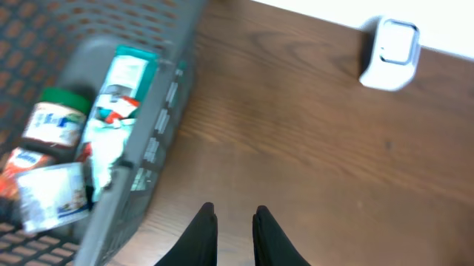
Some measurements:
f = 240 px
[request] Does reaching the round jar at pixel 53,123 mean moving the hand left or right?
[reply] Left
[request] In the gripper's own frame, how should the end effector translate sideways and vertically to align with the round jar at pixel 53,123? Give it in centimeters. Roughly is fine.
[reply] 28 cm left; 7 cm down
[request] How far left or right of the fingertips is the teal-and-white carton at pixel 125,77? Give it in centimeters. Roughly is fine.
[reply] 21 cm left
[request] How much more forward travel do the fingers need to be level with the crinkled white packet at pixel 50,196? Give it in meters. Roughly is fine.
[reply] 0.18 m
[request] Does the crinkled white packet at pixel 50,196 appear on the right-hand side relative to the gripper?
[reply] No
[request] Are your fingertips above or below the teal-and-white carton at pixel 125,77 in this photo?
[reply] Below
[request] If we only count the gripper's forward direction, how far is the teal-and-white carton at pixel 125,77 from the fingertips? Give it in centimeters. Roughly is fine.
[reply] 37 cm
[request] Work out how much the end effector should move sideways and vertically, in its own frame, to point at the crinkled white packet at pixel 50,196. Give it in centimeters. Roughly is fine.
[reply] 25 cm left; 15 cm down
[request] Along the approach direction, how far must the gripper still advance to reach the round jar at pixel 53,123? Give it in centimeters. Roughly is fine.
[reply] 26 cm
